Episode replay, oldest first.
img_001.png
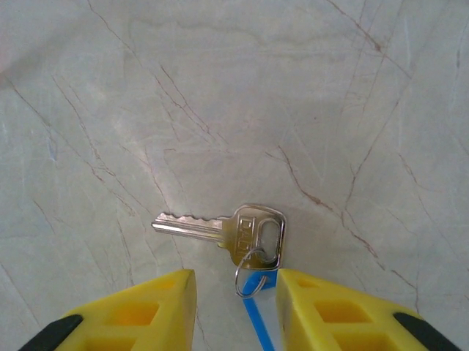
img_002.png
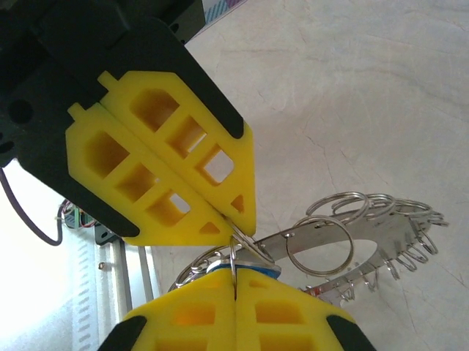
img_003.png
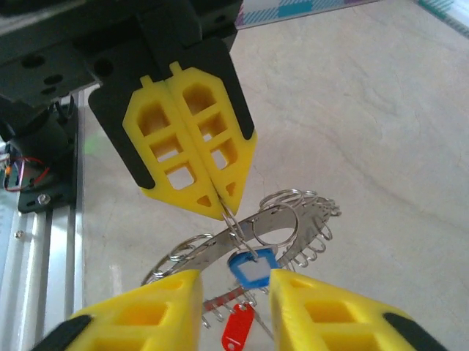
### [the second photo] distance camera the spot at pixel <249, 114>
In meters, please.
about 0.387 meters

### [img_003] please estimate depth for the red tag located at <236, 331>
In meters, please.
about 0.273 meters

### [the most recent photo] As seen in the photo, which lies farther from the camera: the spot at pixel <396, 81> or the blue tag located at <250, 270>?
the spot at pixel <396, 81>

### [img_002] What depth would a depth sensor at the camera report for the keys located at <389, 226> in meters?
about 0.143 meters

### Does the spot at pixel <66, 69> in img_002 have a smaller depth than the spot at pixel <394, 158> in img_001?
yes

